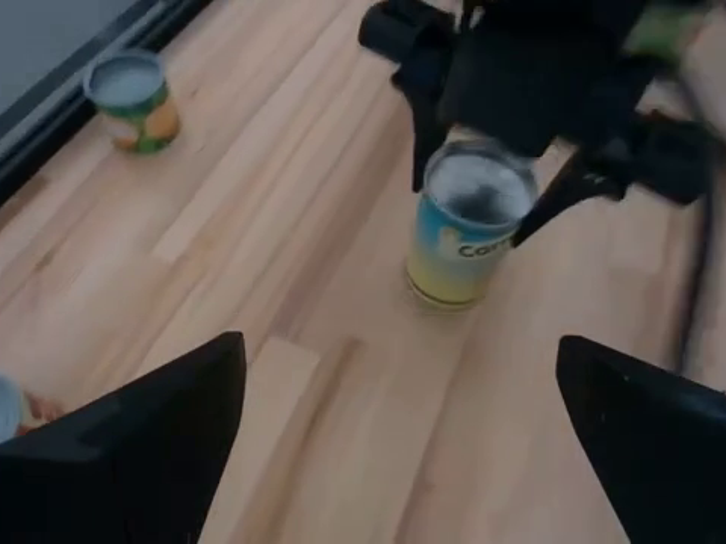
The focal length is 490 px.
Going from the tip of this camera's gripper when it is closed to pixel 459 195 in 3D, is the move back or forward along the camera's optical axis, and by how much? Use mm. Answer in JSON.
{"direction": "forward", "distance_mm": 169}

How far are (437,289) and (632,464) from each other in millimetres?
265

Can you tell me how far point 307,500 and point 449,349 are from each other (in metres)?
0.148

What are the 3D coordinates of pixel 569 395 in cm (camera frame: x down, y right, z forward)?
(2.6, 4.3, 10.1)

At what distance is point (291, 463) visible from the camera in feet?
1.074

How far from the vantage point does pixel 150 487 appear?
6.6 centimetres

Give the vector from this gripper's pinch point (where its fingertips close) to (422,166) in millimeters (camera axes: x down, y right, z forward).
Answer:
(-84, 25, 191)

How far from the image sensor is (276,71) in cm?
50.9

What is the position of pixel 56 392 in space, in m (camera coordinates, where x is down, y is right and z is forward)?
(0.084, -0.213, 0.340)

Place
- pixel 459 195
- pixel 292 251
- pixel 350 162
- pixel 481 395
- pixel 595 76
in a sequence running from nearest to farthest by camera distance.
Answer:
pixel 595 76 < pixel 459 195 < pixel 481 395 < pixel 292 251 < pixel 350 162

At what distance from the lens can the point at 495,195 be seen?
10.96 inches

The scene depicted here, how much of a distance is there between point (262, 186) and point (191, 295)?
11.8 centimetres

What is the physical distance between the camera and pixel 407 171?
456 millimetres

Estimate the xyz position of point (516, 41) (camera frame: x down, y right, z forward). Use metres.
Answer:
(-0.090, 0.060, 0.189)

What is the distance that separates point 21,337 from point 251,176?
21.8cm

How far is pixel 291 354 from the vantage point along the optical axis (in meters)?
0.364

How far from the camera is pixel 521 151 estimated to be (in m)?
0.205

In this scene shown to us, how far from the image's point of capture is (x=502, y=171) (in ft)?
0.929

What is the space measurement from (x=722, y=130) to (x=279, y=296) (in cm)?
43.8

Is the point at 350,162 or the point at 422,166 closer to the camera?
the point at 422,166

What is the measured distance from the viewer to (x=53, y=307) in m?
0.369

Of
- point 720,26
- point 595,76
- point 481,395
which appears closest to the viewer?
point 595,76

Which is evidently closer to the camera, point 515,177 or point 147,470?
point 147,470

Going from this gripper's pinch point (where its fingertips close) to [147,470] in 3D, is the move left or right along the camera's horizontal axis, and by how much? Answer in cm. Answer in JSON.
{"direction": "left", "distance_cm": 4.0}

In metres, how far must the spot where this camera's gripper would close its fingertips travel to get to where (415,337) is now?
0.271

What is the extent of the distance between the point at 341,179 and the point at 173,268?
16.4 cm
